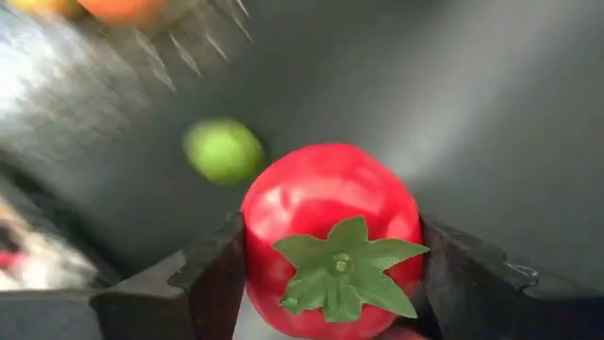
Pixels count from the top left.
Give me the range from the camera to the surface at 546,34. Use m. 0.232 m
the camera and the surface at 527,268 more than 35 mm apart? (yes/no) yes
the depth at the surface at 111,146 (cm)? 28.6 cm
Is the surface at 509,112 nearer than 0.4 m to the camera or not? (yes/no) yes
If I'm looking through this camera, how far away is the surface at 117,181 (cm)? 28.6 cm
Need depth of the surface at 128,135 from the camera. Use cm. 28.3 cm
